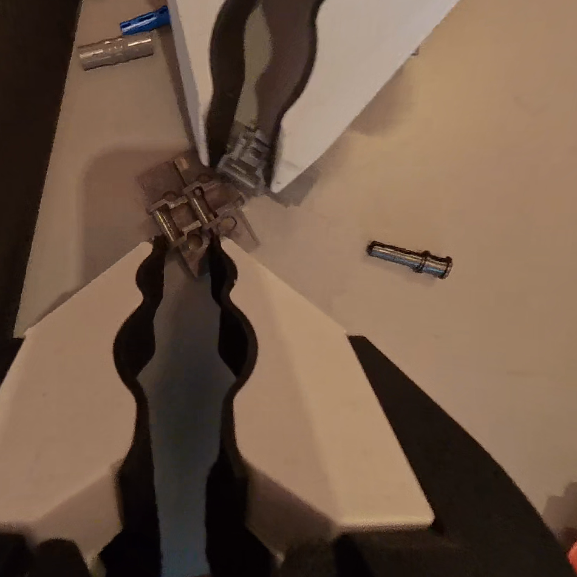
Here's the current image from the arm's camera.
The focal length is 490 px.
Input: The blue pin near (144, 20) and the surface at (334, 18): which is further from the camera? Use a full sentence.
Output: Out of the blue pin near (144, 20) and the surface at (334, 18), the one further from the camera is the blue pin near (144, 20).
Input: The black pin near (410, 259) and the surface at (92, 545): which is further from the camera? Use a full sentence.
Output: Out of the black pin near (410, 259) and the surface at (92, 545), the one further from the camera is the black pin near (410, 259).
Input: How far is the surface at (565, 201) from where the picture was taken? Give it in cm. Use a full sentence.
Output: Seen from the camera, the surface at (565, 201) lies at a depth of 18.0 centimeters.
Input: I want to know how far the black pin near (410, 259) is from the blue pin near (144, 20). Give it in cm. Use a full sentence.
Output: The straight-line distance between the black pin near (410, 259) and the blue pin near (144, 20) is 11.5 centimeters.
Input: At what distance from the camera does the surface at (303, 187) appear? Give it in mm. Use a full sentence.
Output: In camera coordinates, the surface at (303, 187) has a depth of 164 millimeters.
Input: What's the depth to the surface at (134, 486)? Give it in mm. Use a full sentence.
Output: Relative to the camera, the surface at (134, 486) sits at a depth of 70 millimeters.
